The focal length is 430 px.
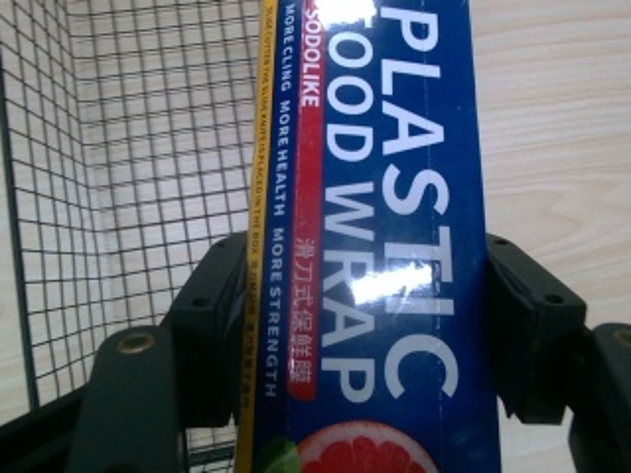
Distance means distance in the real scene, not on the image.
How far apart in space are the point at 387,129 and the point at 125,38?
0.23 m

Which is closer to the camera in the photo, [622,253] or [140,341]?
[140,341]

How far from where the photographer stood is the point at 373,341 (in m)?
0.08

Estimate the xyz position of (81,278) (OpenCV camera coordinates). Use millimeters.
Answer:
(-121, 22, 222)

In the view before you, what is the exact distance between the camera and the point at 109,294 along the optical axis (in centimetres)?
24.5

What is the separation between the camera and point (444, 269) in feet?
0.28

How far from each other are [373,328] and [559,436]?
246 mm

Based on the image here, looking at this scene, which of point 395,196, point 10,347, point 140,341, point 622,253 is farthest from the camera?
point 622,253

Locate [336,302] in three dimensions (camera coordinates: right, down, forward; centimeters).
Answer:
(0.4, 1.3, 8.2)

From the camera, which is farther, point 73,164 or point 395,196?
point 73,164

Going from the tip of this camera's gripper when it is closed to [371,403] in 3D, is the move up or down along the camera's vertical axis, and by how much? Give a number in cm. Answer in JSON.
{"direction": "down", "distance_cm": 2.3}

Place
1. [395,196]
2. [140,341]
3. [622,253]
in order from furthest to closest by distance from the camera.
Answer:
[622,253], [395,196], [140,341]

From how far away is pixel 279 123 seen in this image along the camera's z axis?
0.09 m

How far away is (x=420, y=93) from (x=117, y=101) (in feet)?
0.71

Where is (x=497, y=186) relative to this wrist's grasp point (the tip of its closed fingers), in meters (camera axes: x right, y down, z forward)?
(0.104, -0.039, 0.153)

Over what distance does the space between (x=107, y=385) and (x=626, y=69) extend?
34.5 centimetres

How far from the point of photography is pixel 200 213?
253mm

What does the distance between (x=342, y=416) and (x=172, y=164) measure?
21.2 centimetres

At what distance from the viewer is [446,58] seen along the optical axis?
10.0 centimetres

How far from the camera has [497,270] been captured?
0.09m

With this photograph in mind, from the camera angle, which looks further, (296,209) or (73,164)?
(73,164)

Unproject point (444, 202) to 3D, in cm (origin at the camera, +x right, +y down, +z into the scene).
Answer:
(2.7, -0.7, 9.0)

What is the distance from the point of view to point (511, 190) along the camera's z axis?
26.7 cm

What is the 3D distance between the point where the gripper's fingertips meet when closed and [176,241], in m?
0.17

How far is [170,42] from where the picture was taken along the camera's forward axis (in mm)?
259

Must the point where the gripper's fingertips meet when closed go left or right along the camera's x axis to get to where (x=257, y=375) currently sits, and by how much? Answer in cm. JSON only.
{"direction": "left", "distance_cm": 2.1}

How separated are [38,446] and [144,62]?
245mm
